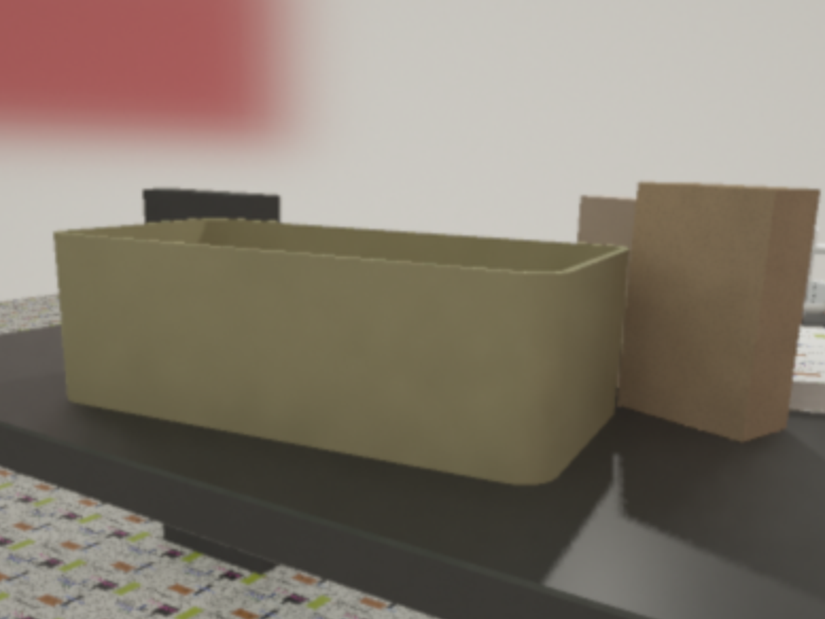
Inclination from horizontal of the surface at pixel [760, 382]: 89°
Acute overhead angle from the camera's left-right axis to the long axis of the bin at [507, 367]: 26°
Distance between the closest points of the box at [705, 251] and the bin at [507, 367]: 0.8 centimeters
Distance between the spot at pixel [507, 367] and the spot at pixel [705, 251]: 16.7 centimeters
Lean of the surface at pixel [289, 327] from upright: 0°
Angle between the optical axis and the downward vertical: 80°
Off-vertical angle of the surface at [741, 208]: 0°
